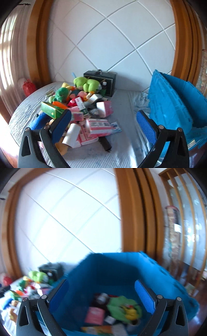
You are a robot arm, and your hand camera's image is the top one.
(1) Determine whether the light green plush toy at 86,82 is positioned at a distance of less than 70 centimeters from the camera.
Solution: yes
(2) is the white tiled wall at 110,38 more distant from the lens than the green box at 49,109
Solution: yes
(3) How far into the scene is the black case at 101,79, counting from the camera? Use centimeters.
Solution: 63.8 centimeters
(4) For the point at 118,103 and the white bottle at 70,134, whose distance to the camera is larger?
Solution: the point at 118,103
